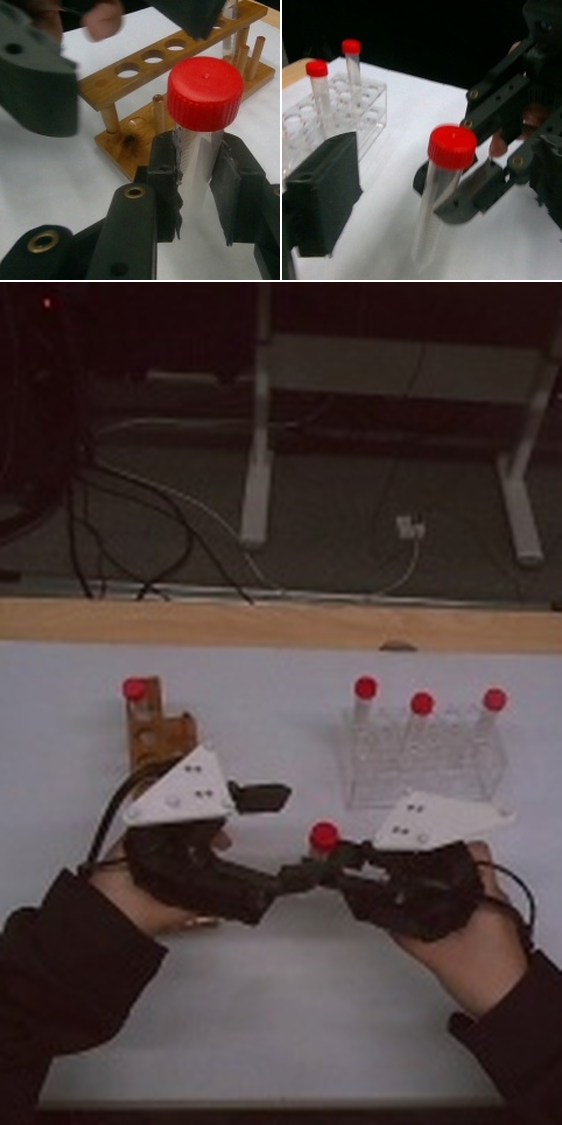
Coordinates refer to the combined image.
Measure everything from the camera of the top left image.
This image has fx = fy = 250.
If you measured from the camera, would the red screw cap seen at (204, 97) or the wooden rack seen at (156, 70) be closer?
the red screw cap
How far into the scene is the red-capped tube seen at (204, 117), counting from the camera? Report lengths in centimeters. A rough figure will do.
around 6 cm
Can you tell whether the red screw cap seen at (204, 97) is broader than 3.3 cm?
no
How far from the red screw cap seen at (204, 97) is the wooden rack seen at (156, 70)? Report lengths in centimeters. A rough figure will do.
around 18 cm
